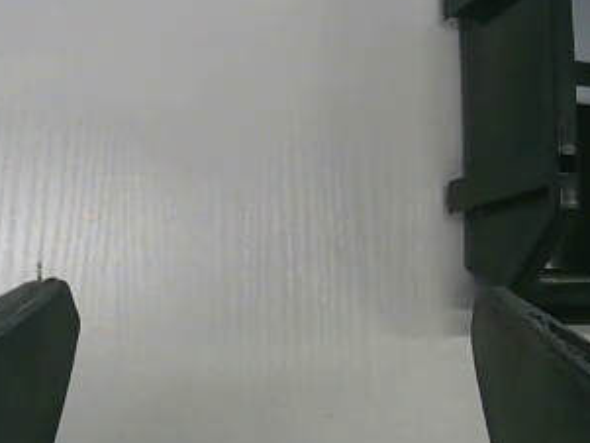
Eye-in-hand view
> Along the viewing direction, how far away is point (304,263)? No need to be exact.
About 314 mm from the camera.
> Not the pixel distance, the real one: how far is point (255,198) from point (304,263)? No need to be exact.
approx 33 mm
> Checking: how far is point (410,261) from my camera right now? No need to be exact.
I'd say 330 mm.
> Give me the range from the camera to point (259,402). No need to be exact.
It's roughly 301 mm from the lens.
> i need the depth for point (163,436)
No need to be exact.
287 mm or so.
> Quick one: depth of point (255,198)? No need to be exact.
Its depth is about 310 mm.
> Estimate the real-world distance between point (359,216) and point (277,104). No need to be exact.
Roughly 58 mm in a straight line.
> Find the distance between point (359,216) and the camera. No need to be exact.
It's about 324 mm away.
